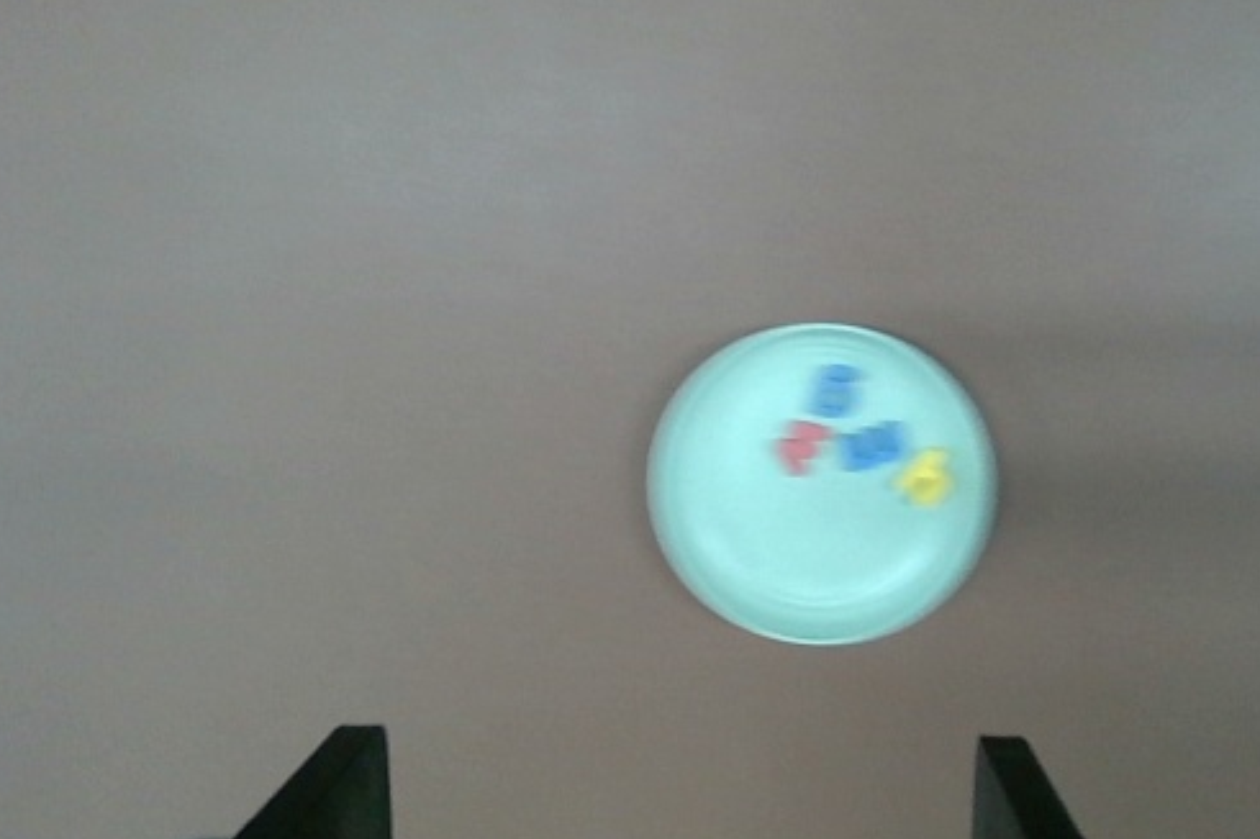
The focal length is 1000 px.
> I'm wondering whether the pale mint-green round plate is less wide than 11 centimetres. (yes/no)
No
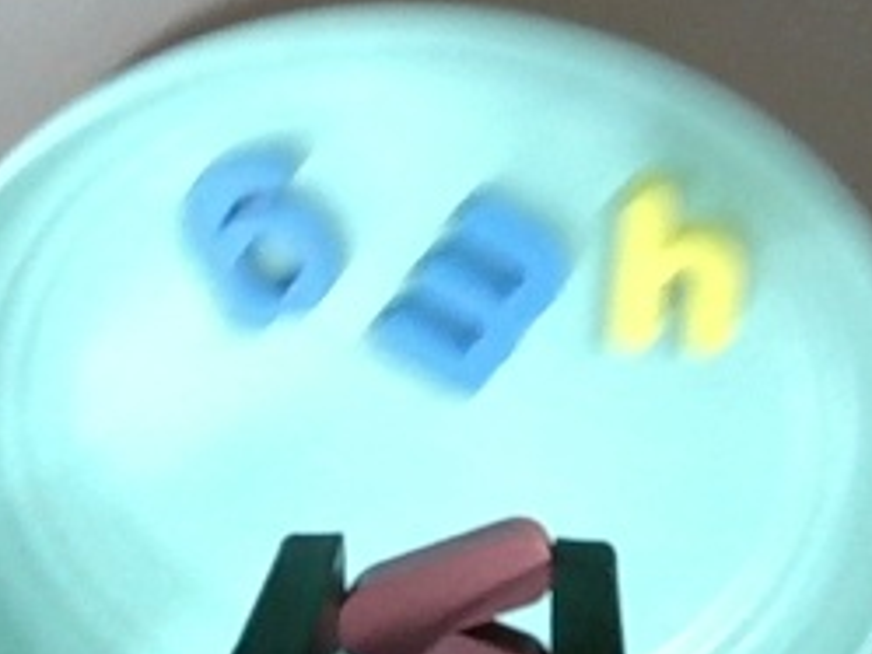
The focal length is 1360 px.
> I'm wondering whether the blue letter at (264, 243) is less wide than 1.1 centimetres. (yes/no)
No
